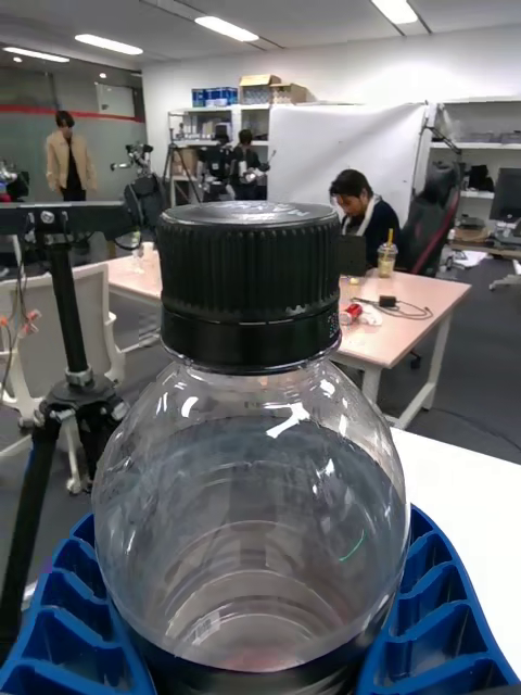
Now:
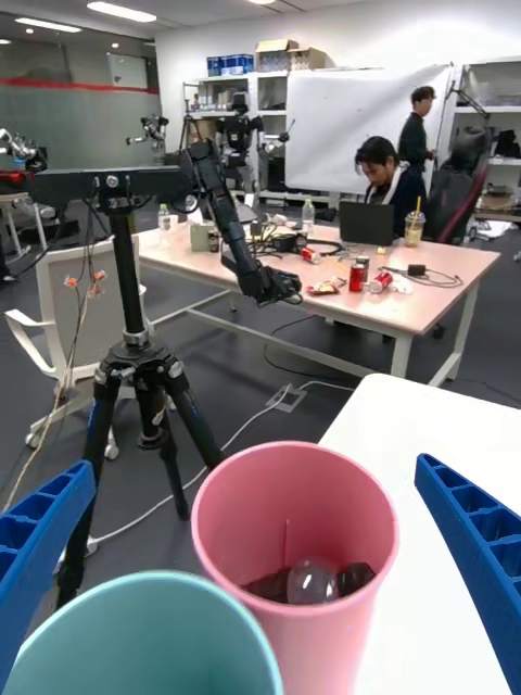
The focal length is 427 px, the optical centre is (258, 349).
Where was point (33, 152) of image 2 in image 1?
[14, 176]
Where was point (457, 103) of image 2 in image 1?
[432, 139]
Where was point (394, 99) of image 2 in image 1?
[372, 133]
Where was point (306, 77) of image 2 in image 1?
[287, 110]
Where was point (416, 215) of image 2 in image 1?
[388, 246]
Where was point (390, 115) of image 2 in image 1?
[368, 148]
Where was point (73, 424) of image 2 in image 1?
hidden
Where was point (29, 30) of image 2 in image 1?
[17, 59]
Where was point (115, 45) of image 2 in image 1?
[103, 75]
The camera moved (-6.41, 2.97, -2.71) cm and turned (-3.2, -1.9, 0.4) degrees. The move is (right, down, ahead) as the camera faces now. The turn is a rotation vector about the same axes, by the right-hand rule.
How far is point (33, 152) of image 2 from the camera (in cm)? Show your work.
In image 1: (14, 176)
Lens distortion: small
Without the rotation = (14, 176) rotated by (3.2, 1.9, -0.4) degrees = (26, 153)
Disparity in x = 26 - 33 = -7 px, too small to triangulate
Depth ~ 481.1 cm
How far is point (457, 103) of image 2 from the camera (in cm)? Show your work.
In image 1: (432, 139)
Lens distortion: small
Without the rotation = (432, 139) rotated by (3.2, 1.9, -0.4) degrees = (453, 104)
Disparity in x = 453 - 457 = -4 px, too small to triangulate
Depth ~ 526.4 cm
